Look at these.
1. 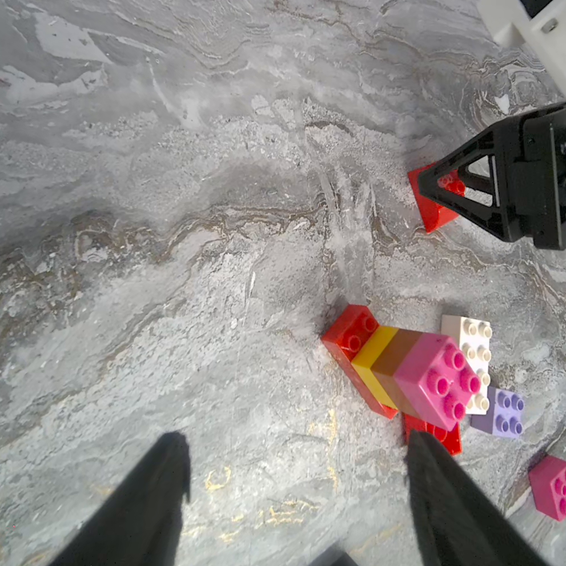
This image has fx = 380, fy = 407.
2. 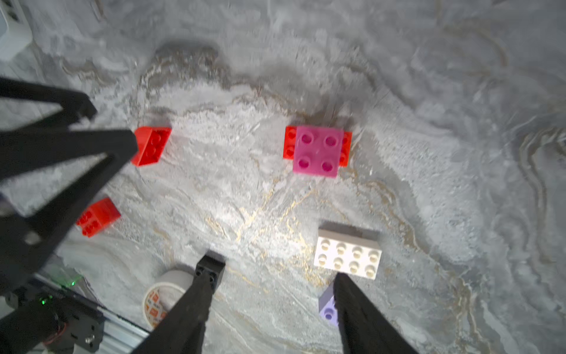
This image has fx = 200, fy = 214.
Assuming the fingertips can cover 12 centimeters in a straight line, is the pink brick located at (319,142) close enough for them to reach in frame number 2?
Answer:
yes
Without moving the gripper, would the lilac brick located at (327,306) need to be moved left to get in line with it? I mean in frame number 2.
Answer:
yes
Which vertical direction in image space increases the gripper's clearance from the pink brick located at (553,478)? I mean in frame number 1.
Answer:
up
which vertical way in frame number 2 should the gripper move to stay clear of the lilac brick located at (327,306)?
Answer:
up
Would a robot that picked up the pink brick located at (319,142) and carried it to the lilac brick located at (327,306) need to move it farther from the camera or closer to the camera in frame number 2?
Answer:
farther
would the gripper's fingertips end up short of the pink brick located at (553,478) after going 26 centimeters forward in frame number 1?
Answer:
no
